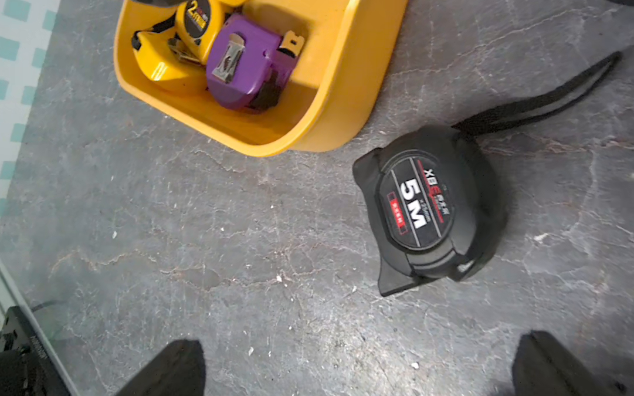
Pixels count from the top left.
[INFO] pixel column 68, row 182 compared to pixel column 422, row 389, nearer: pixel column 422, row 389
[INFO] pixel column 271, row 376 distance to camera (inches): 11.5
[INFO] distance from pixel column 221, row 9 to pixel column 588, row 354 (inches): 12.9
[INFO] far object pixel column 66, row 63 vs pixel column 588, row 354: pixel column 66, row 63
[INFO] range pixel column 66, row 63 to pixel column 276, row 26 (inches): 16.4
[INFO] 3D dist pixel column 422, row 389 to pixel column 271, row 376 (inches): 4.5
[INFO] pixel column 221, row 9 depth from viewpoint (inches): 12.7
